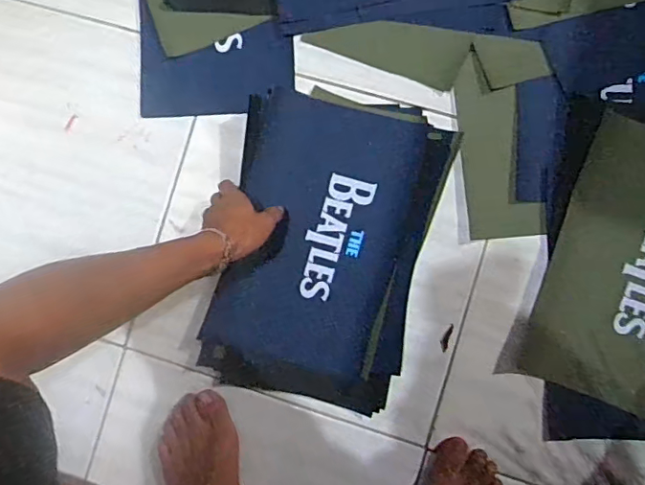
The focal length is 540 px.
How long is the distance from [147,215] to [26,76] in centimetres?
26.8

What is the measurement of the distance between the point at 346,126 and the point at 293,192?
10.6cm

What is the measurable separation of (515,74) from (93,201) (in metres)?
0.562

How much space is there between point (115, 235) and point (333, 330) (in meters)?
0.313

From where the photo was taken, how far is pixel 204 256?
0.512 m

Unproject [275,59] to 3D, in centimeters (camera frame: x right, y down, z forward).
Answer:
(-6.2, -23.9, 70.2)

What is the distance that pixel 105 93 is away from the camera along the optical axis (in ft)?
2.366

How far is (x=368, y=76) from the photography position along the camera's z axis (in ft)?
2.273

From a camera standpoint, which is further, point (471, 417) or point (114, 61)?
point (114, 61)

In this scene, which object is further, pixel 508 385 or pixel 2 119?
pixel 2 119

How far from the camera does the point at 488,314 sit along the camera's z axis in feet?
2.149

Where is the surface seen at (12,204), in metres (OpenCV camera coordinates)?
(-0.417, -0.051, 0.723)

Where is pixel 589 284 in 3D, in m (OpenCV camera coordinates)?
(0.326, 0.051, 0.653)

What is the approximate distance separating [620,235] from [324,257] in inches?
14.04

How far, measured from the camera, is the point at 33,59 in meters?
0.744

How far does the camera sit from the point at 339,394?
66.7 centimetres

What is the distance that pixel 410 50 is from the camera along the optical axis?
0.684 metres

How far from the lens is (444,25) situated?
69.1 centimetres

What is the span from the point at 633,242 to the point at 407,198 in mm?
273

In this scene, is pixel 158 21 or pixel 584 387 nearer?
pixel 584 387

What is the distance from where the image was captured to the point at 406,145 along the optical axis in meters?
0.657
